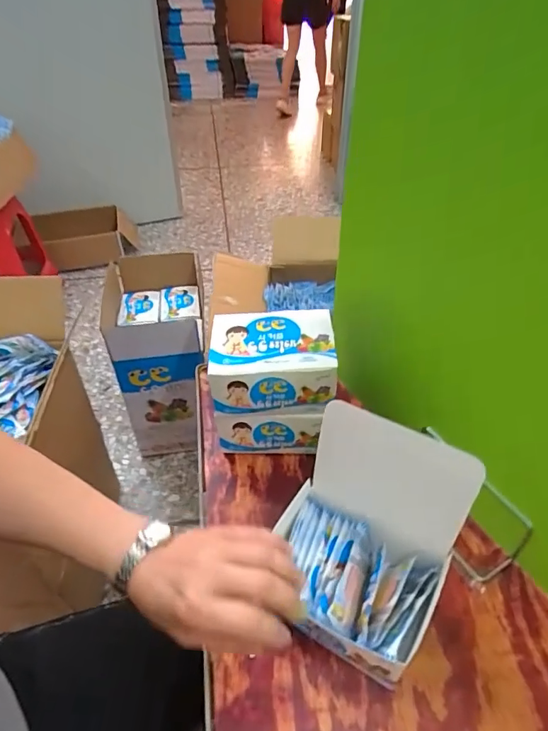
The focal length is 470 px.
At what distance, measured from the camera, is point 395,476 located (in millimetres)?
411

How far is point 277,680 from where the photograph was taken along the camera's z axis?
16.58 inches

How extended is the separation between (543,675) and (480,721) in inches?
2.96

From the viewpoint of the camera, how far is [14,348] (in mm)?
897

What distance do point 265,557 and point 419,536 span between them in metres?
0.164

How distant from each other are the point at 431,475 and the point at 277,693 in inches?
9.33

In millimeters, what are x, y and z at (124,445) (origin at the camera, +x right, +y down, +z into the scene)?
(-435, 233, 1367)

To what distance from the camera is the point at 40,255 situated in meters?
1.922

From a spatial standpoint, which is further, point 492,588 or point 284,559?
point 492,588

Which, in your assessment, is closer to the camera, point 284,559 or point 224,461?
point 284,559

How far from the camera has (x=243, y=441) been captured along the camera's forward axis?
22.98 inches

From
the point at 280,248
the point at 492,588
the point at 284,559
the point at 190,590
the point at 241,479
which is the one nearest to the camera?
the point at 190,590

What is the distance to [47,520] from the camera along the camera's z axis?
366 millimetres

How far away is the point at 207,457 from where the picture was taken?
0.618 meters

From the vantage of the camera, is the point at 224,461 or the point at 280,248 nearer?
the point at 224,461

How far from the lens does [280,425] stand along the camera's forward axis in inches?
22.16

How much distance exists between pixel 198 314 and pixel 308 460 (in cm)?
73.4

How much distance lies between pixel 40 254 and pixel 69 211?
0.891 ft

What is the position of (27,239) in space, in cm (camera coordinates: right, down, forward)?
(-99.7, -51.1, 190.2)

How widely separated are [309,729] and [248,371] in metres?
0.325

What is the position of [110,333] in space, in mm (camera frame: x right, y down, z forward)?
(-375, -72, 1078)

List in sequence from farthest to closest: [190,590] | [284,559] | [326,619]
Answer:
1. [326,619]
2. [284,559]
3. [190,590]

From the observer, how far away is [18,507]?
0.364m
